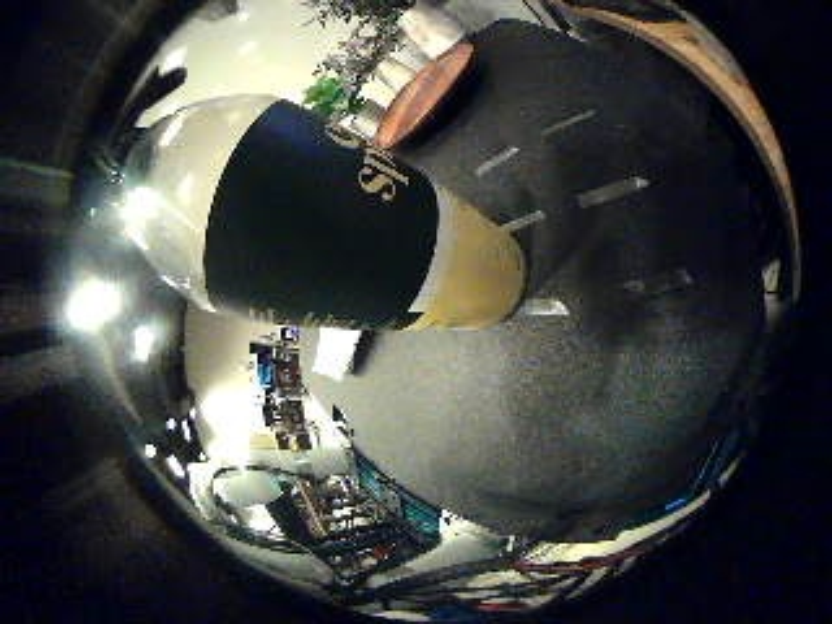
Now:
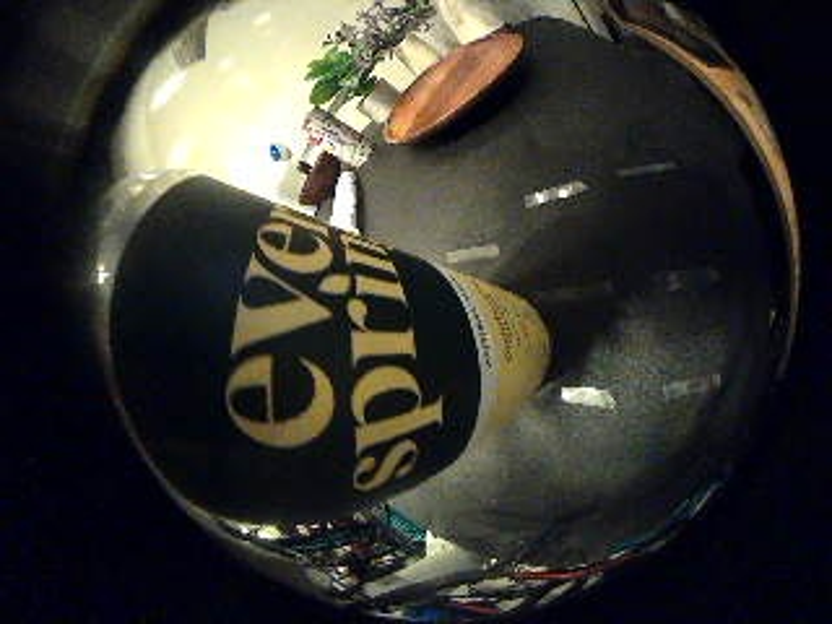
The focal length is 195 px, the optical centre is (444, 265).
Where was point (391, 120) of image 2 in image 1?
[379, 131]
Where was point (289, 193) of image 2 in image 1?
hidden
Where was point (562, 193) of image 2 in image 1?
[510, 157]
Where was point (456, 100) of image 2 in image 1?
[427, 103]
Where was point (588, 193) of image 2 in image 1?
[529, 151]
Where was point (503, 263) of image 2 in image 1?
hidden
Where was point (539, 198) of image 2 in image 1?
[493, 165]
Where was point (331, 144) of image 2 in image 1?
hidden
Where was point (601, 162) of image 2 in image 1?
[540, 126]
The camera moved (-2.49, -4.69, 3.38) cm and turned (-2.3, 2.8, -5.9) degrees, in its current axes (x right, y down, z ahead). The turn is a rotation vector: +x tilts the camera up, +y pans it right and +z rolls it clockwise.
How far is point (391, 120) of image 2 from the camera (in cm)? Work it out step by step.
Same point in image 1: (379, 131)
Lens distortion: too large to triangulate
Depth ~ 29.5 cm
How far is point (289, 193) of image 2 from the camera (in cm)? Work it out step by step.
Same point in image 1: hidden, so can't triangulate
Depth ~ 57.5 cm
